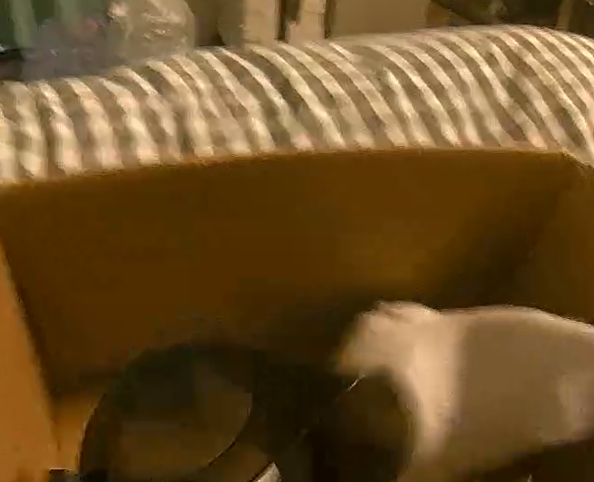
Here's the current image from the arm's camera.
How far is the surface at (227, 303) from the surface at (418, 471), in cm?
9.2
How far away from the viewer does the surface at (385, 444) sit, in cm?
17.1
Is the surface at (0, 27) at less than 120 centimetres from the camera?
no
